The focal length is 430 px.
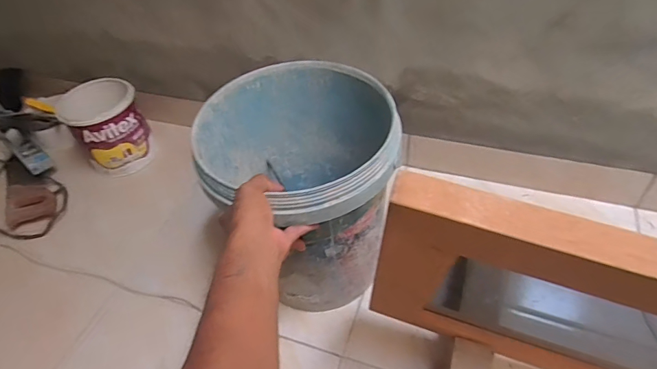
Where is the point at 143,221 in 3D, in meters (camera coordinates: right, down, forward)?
(-0.432, 0.088, 1.002)

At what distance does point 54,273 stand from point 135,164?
329 millimetres

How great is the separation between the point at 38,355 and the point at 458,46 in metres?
0.979

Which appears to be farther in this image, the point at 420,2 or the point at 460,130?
the point at 460,130

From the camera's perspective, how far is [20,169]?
44.67 inches

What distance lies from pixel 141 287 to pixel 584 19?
93.6 centimetres

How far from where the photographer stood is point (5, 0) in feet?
3.772

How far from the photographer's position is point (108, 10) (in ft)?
3.484

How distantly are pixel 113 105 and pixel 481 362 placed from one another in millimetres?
972

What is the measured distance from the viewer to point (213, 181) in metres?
0.568

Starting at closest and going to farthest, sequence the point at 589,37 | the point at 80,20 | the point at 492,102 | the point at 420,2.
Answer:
the point at 589,37
the point at 420,2
the point at 492,102
the point at 80,20

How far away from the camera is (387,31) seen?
0.842 meters

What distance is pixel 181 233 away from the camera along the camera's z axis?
0.937 m

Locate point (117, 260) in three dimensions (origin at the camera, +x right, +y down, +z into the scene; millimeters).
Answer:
(-457, 166, 925)

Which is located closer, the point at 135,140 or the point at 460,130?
the point at 460,130

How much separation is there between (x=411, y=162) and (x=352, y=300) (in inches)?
15.46

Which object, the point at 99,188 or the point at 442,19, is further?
the point at 99,188

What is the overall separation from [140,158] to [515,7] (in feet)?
3.095

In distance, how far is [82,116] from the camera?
102.8 cm

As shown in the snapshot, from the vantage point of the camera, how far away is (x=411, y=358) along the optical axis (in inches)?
29.27

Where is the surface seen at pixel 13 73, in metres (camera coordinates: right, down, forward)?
(-0.961, -0.341, 1.305)

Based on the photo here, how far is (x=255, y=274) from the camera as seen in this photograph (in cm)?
42.4

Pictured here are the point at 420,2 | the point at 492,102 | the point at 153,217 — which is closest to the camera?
the point at 420,2
